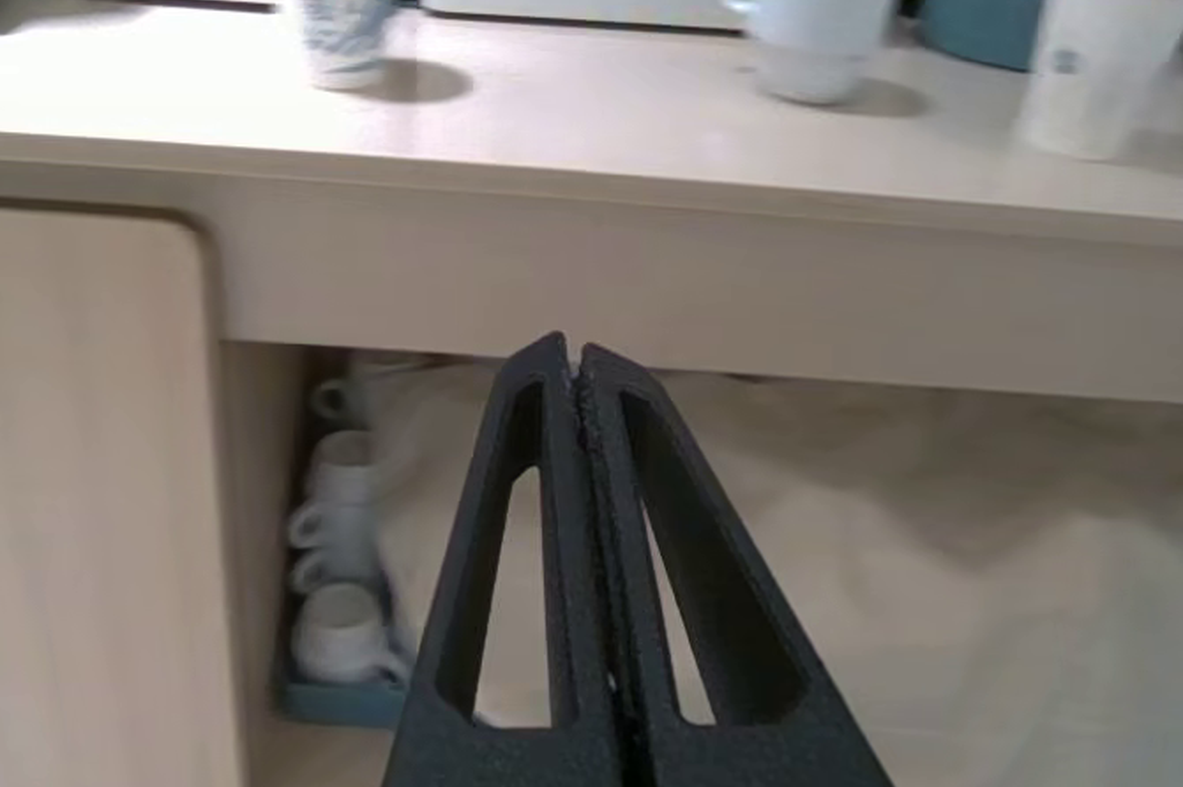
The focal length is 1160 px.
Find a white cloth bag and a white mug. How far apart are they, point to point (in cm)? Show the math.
White cloth bag: at (1033, 549), depth ≈ 79.8 cm
White mug: at (343, 650), depth ≈ 85.6 cm
Difference in the image plane ≈ 49.2 cm
Depth difference = 85.6 - 79.8 = 5.8 cm
Total distance = √(difference in the image plane² + depth difference²) = √(49.2² + 5.8²) = 49.5 cm
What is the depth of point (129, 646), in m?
0.694
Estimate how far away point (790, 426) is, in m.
0.857
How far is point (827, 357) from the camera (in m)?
0.591
